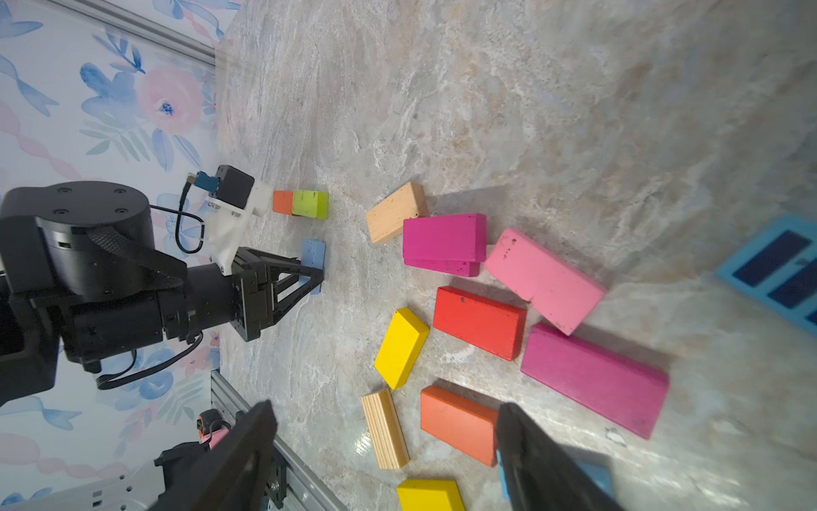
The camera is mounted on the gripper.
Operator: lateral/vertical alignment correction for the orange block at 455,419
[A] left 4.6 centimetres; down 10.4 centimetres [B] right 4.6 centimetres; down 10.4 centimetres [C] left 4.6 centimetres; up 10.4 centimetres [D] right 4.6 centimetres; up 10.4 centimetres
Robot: [B]
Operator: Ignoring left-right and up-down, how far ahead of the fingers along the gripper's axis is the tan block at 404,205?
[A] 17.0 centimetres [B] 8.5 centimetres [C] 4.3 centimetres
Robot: [A]
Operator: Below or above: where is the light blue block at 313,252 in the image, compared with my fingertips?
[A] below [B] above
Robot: [B]
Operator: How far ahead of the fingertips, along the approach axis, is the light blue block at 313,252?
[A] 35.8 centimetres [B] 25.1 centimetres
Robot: [B]
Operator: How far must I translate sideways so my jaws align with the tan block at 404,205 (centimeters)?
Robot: Right 0.9 centimetres
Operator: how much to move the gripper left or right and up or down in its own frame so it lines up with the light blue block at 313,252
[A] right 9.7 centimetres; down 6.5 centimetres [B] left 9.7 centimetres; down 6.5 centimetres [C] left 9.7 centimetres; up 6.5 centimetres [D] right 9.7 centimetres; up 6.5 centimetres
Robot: [B]
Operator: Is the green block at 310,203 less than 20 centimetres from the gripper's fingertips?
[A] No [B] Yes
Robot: [A]
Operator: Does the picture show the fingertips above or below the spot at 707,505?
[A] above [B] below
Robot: [A]
